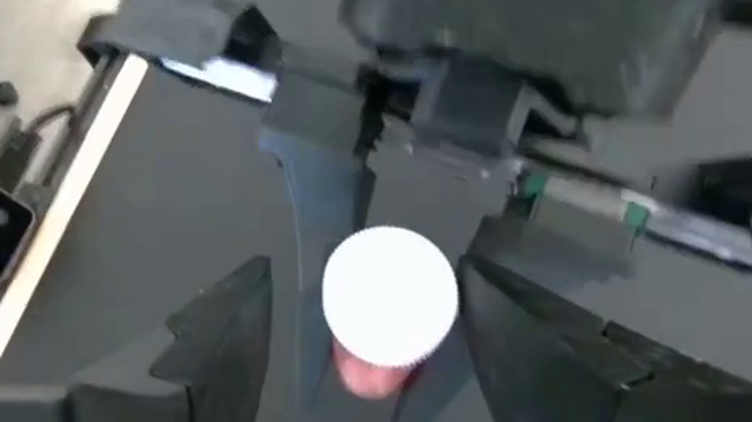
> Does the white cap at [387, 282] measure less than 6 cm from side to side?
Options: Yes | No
Yes
